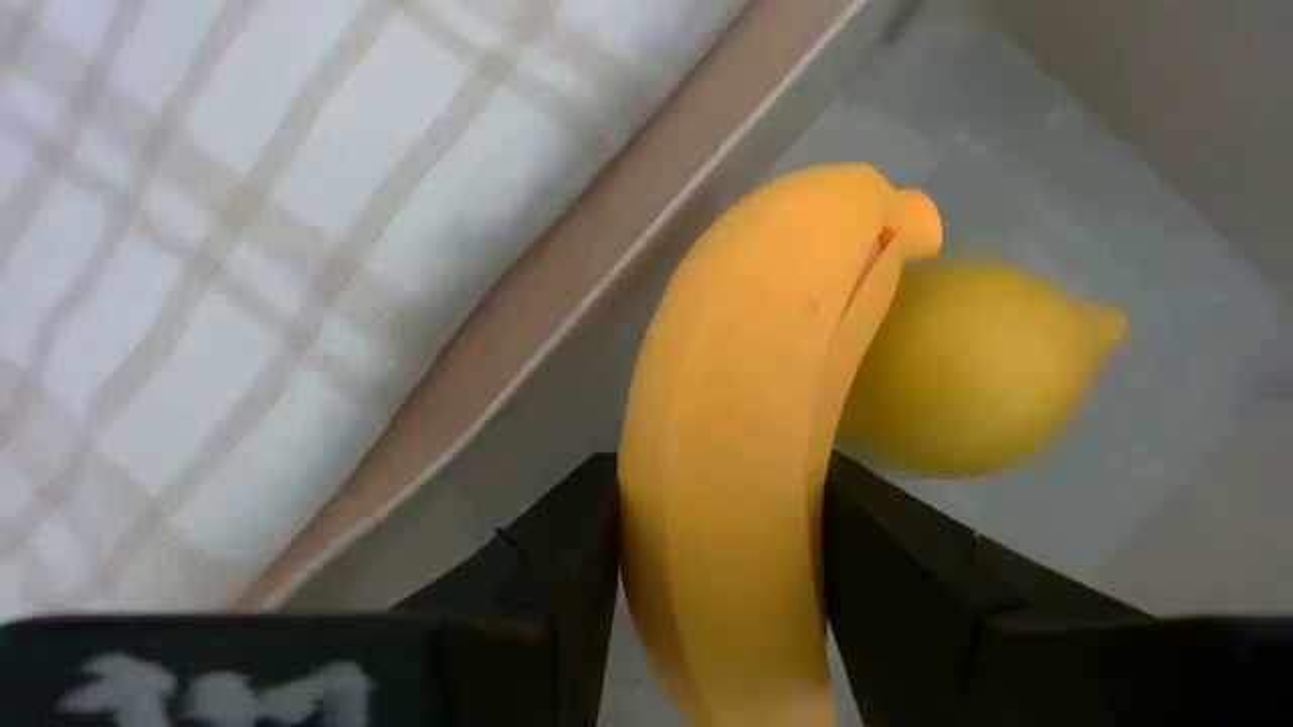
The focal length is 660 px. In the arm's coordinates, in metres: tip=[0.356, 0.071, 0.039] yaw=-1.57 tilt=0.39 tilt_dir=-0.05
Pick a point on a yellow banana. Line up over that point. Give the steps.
Yellow banana: pixel (748, 423)
Spot straight below the gripper: (712, 475)
Offset right in the picture ≈ 0.001 m
Offset up in the picture ≈ 0.011 m
Picture right, in the arm's axes = (cos(yaw), sin(yaw)) = (cos(-1.57), sin(-1.57)) = (0.001, -1.000)
Picture up, in the arm's axes = (-sin(yaw), cos(yaw)) = (1.000, 0.001)
Move = offset right · picture right + offset up · picture up = 0.001 · (0.001, -1.000) + 0.011 · (1.000, 0.001) = (0.011, -0.001) m
Target = tip + move = (0.356, 0.071) + (0.011, -0.001) = (0.367, 0.070) m
Length of the move = √(0.011² + (-0.001)²) = 0.011 m
Lined up before moving (within 0.02 m)? 0.011 < 0.02, so yes
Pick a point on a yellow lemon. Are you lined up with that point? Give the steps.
Yellow lemon: pixel (970, 364)
Spot straight below the gripper: (712, 475)
Offset right in the picture ≈ 0.041 m
Offset up in the picture ≈ 0.019 m
Picture right, in the arm's axes = (cos(yaw), sin(yaw)) = (cos(-1.57), sin(-1.57)) = (0.001, -1.000)
Picture up, in the arm's axes = (-sin(yaw), cos(yaw)) = (1.000, 0.001)
Move = offset right · picture right + offset up · picture up = 0.041 · (0.001, -1.000) + 0.019 · (1.000, 0.001) = (0.019, -0.041) m
Target = tip + move = (0.356, 0.071) + (0.019, -0.041) = (0.375, 0.030) m
Length of the move = √(0.019² + (-0.041)²) = 0.045 m
Lined up (within 0.02 m)? 0.045 ≥ 0.02, so no
